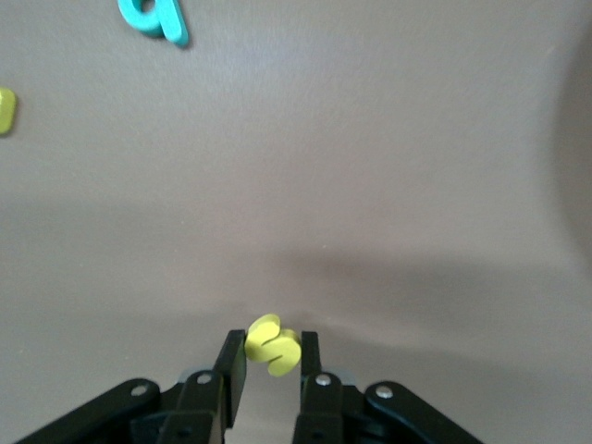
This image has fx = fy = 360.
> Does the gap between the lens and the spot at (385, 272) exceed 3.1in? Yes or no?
Yes
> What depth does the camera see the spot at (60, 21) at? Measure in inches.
6.7
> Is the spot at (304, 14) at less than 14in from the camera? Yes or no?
Yes
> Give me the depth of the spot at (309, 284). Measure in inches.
7.2
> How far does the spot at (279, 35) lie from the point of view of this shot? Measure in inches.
6.5
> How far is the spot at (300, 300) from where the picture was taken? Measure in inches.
7.3
